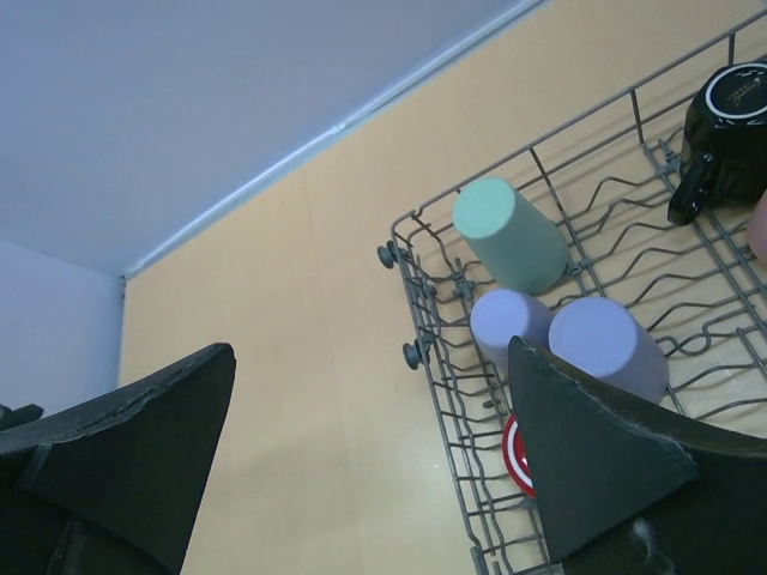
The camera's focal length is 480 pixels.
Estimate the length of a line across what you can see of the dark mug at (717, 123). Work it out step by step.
Actual span ≈ 11.5 cm
Endpoints: (717, 70), (717, 205)
Apparent span = 205 - 70 = 135 px
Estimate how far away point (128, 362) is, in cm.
89.5
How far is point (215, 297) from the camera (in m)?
0.810
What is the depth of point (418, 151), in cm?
66.6
